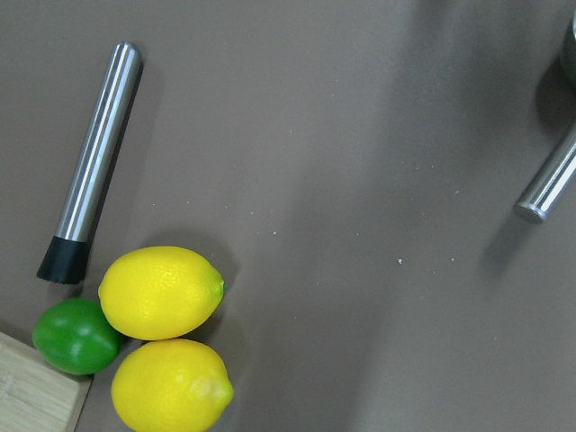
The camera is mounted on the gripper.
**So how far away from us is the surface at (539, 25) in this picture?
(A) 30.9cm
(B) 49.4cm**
A

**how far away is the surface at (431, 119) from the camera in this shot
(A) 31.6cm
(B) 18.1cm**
A

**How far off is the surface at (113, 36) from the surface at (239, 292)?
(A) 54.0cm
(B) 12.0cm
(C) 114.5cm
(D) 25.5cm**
D

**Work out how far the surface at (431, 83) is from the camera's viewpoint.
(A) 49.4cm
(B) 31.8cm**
B

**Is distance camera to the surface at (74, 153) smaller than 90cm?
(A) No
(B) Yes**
B

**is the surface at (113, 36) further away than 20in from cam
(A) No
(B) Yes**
A

